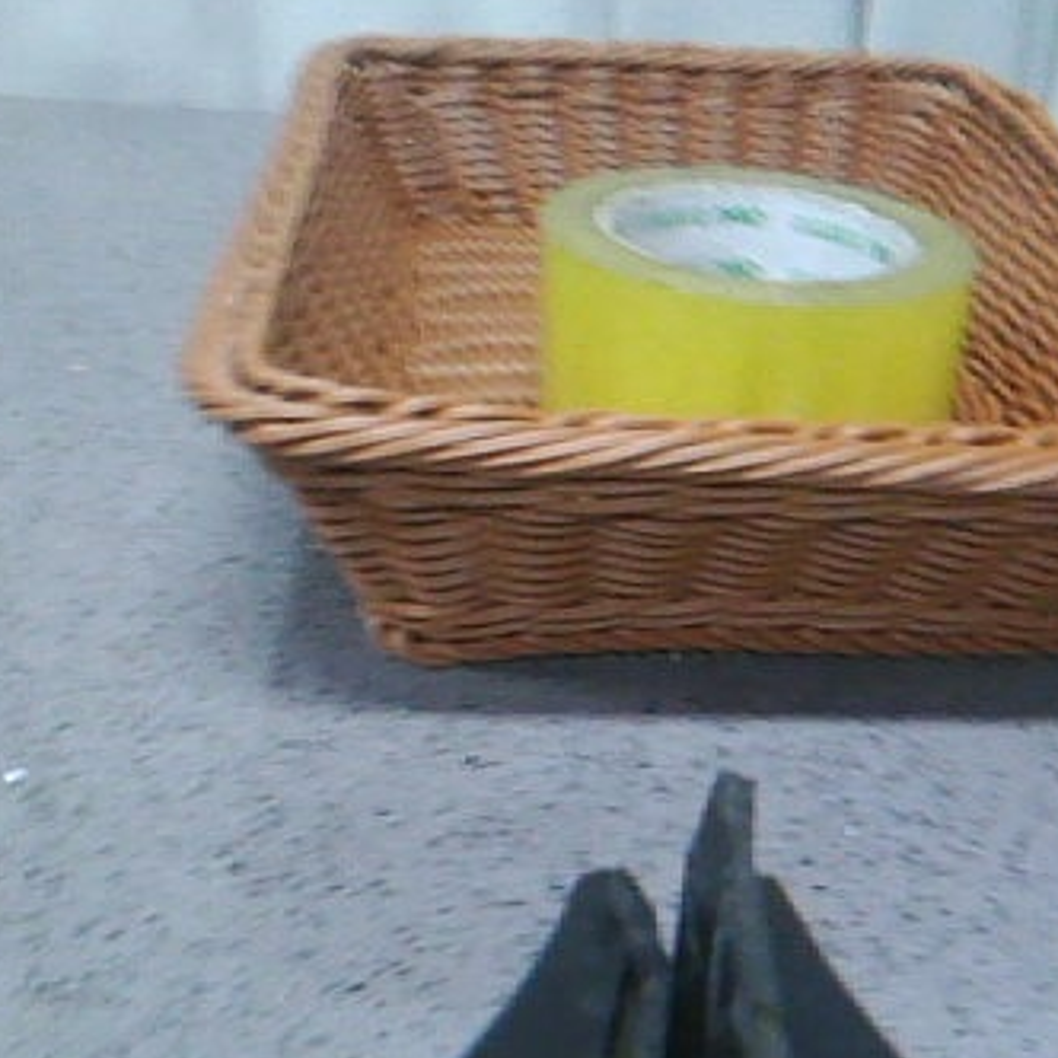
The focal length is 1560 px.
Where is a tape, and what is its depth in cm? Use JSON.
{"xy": [709, 288], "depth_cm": 35.5}
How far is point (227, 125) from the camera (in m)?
0.700
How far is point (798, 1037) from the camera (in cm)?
9.0
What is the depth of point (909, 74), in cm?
57.1
